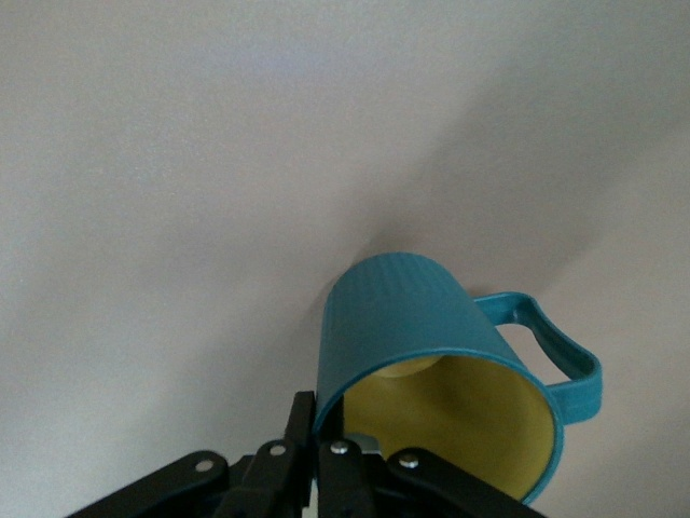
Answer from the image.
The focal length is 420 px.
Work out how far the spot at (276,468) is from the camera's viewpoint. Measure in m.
0.108
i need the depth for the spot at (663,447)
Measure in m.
0.283
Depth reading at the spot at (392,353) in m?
0.125
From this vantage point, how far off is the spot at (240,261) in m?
0.217
